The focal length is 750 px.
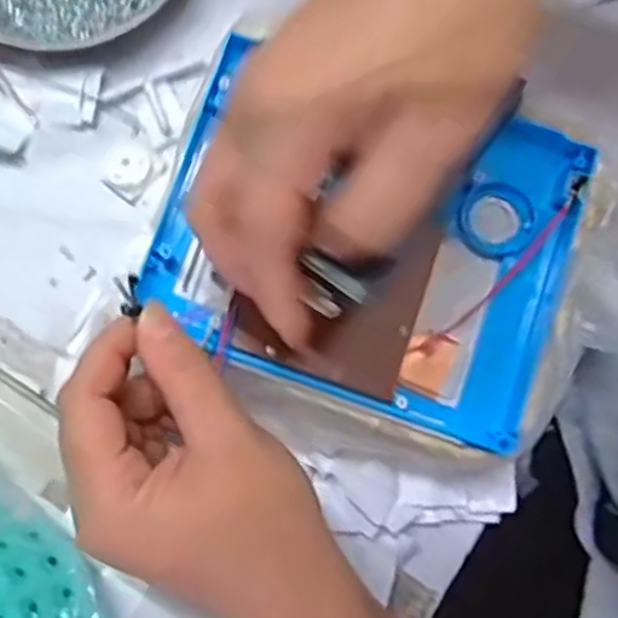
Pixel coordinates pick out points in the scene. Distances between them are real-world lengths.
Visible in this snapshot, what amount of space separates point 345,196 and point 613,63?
0.229m

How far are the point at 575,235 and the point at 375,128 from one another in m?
0.151

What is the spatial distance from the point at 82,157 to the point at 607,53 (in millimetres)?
258

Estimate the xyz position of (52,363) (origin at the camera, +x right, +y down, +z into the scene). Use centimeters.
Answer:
(-12.0, 2.5, 34.0)

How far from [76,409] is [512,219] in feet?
0.645

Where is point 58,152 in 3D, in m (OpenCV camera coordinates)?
(-0.121, -0.076, 0.347)

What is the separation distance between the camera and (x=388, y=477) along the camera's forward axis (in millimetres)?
333

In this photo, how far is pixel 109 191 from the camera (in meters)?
0.348

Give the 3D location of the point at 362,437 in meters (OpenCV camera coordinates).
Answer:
(0.020, 0.052, 0.316)

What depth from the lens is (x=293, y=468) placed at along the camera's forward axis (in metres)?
0.267

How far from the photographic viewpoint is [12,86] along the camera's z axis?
1.137 feet

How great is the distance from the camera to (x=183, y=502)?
24.9cm

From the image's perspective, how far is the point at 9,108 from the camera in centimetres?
34.5

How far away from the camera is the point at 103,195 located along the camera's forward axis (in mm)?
348

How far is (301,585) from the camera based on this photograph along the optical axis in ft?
0.826

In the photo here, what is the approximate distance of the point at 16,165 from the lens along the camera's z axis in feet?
1.135

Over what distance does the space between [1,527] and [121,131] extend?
0.185 meters
